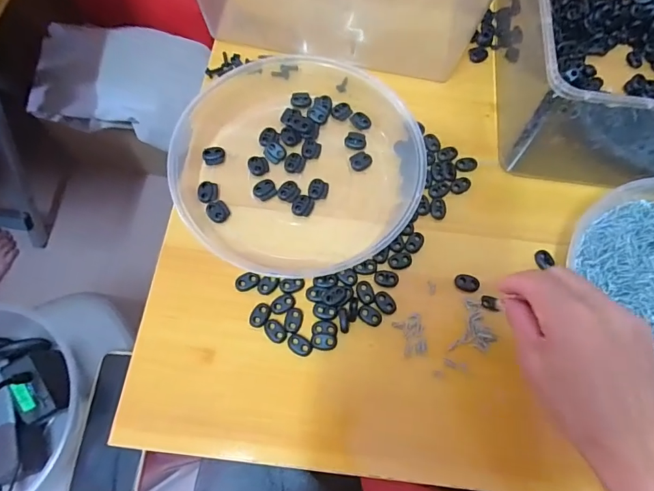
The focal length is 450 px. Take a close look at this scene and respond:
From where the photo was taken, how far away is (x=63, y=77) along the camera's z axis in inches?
31.18

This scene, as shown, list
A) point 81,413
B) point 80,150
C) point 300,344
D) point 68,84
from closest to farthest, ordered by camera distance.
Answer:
point 300,344 < point 81,413 < point 68,84 < point 80,150

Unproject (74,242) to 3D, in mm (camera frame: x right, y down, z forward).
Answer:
(-556, -8, 984)

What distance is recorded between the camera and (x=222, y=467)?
415 mm

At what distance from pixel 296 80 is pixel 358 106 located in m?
0.08

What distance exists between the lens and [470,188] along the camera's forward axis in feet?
1.45

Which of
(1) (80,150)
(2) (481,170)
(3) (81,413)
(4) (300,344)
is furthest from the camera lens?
(1) (80,150)

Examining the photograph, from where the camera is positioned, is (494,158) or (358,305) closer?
(358,305)

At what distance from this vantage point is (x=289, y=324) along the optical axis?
15.25 inches

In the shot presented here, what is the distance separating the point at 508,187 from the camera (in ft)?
1.44

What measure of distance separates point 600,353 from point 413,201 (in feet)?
0.61

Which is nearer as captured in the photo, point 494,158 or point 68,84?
point 494,158

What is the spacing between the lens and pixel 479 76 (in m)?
0.50

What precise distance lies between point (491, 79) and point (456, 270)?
0.23 meters

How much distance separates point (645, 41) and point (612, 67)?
1.89 inches

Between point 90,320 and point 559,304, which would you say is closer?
point 559,304

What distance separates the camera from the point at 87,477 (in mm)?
514

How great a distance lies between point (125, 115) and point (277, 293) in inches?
20.56

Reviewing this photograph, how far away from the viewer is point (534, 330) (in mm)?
299

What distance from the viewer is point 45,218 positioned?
92.3 cm

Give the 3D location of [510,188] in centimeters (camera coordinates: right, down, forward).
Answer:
(18.2, -5.6, 43.7)

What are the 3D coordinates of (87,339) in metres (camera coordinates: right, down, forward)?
(-0.303, 0.118, 0.566)

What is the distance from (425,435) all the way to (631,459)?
179mm
